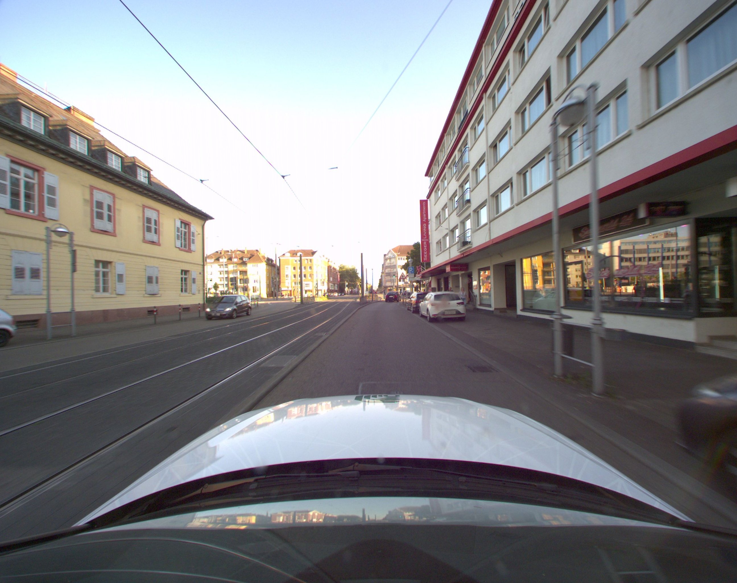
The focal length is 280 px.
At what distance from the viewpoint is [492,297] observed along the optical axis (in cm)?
1805

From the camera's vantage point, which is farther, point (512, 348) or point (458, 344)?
point (458, 344)

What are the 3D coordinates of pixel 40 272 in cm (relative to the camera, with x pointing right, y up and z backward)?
(-1624, 87, -1345)

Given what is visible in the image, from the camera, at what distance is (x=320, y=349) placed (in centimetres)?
728

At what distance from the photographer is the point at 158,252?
67.9 feet

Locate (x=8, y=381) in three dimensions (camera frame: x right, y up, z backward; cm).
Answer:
(-661, -162, -499)

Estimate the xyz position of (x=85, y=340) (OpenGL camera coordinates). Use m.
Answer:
(-10.97, -1.89, -10.51)

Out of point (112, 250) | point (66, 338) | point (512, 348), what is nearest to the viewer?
point (512, 348)

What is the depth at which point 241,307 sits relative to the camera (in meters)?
19.2

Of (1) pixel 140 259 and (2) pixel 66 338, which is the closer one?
(2) pixel 66 338

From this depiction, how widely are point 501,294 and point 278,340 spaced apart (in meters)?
12.7

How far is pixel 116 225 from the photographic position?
17458 mm

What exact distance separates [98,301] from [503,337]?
21571 millimetres

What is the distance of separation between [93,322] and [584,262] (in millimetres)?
24106

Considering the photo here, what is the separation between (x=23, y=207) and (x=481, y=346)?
68.6 feet

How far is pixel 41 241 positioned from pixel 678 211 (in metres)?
24.0

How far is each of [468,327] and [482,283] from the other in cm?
829

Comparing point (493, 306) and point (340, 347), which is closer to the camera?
point (340, 347)

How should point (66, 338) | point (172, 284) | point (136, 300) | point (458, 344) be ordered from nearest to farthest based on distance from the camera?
point (458, 344) < point (66, 338) < point (136, 300) < point (172, 284)

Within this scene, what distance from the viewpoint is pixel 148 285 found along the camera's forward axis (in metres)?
19.6

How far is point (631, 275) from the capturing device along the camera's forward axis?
7.22 meters

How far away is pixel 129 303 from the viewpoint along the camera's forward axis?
716 inches

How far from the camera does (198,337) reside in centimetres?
961
